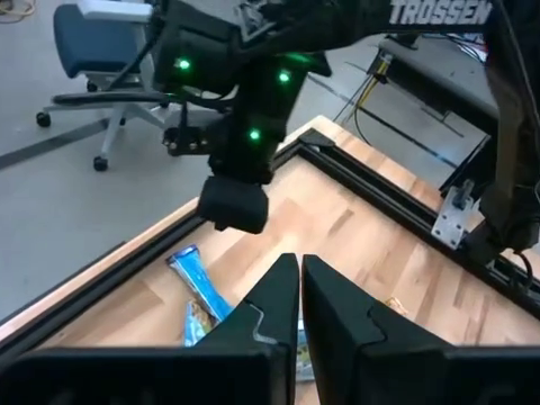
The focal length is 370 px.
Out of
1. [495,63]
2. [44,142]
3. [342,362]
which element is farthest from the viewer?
[44,142]

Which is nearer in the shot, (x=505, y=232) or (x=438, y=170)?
(x=505, y=232)

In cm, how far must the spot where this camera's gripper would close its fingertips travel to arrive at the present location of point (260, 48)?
22.4

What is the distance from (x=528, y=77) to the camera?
14.20 inches

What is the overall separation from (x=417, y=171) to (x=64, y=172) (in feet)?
6.880

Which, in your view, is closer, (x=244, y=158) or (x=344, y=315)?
(x=344, y=315)

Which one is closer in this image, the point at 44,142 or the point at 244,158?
the point at 244,158

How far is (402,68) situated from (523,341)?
0.647 meters

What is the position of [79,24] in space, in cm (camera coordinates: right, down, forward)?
(-77.2, -72.0, 145.8)

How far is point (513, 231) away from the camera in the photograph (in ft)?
1.784

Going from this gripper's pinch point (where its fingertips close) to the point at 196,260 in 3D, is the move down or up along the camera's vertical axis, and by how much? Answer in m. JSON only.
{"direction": "down", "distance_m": 0.052}

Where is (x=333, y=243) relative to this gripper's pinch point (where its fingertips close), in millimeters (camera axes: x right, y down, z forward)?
(90, 44, 463)

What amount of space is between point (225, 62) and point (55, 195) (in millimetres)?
1460

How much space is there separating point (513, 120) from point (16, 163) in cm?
175.5

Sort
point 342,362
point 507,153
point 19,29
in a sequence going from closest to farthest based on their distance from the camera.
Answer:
point 342,362
point 507,153
point 19,29

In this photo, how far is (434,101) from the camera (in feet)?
2.923

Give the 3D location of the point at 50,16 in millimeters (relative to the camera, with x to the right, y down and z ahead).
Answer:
(-1462, -1236, 2392)

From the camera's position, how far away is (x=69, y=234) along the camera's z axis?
137.8 centimetres

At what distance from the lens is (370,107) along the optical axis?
9.533ft

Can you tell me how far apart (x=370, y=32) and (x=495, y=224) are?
413 mm

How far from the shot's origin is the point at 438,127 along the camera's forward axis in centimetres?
302.7

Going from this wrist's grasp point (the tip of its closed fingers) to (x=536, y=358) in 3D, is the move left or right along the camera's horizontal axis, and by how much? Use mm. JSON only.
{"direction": "right", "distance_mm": 17}

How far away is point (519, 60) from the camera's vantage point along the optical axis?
34.9 centimetres

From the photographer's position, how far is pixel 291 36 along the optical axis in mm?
276

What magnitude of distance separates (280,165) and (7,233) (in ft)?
3.883

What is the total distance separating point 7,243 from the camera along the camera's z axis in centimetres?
128.2

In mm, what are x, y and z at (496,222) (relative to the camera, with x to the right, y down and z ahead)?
(344, 30, 553)
